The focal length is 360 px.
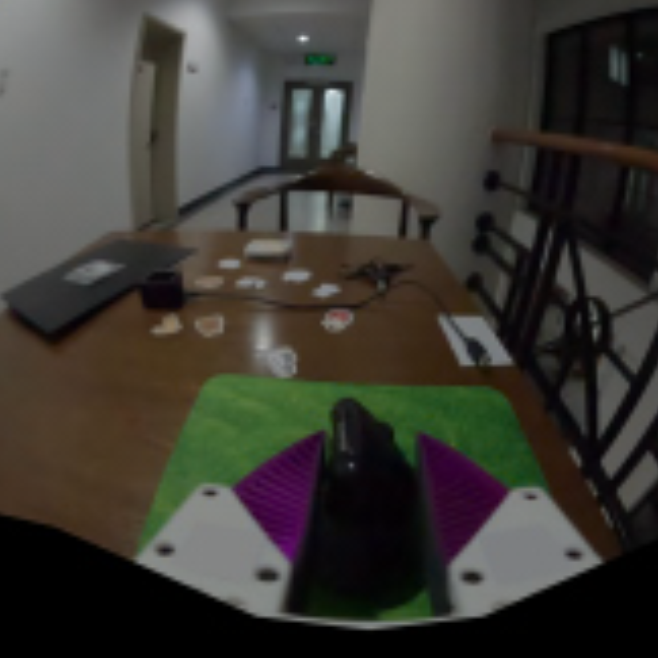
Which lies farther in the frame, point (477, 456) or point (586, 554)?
point (477, 456)

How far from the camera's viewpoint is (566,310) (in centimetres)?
82.2

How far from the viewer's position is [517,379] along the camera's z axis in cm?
30.5

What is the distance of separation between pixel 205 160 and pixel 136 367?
4.543 meters

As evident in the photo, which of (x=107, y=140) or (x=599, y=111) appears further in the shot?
(x=599, y=111)

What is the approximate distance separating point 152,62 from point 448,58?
311.8cm

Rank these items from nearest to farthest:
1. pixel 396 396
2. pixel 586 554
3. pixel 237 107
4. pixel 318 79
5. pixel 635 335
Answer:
pixel 586 554 < pixel 396 396 < pixel 635 335 < pixel 237 107 < pixel 318 79

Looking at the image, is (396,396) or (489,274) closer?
(396,396)

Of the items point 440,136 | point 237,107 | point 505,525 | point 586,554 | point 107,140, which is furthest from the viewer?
point 237,107

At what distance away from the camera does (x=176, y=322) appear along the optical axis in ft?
1.222

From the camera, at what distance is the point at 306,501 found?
10.9cm

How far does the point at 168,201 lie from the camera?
11.127 ft

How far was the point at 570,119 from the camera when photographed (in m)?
3.184

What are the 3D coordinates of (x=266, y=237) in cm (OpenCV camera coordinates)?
(-12.1, -17.0, 65.0)

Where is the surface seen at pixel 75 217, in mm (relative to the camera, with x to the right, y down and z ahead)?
(-1773, -711, 1858)

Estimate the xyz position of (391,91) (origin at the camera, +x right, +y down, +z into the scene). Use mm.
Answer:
(251, -1047, 1299)

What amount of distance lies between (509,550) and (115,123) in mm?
3037

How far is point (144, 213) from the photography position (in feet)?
10.565

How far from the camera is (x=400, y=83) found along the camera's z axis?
1.248 meters

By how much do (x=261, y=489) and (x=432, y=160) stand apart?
4.936 ft

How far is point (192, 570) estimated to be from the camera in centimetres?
6.9

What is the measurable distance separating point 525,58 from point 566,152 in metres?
0.819

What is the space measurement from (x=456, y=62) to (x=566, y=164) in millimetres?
697
